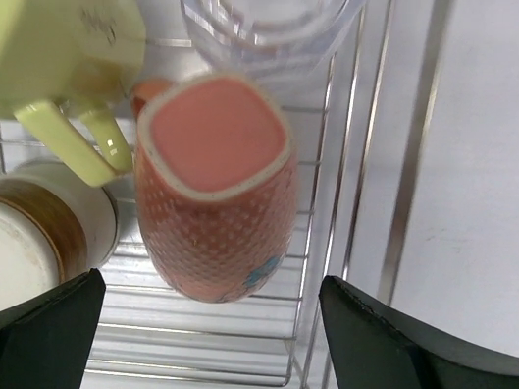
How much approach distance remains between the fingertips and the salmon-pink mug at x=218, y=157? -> 21 millimeters
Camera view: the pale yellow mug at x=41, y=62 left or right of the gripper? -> left
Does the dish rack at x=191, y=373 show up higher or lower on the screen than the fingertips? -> lower
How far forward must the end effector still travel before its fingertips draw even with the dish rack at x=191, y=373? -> 29 millimeters
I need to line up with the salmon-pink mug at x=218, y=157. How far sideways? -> right by 3 millimeters
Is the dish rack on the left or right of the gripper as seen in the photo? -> left
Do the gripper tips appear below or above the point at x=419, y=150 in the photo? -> below
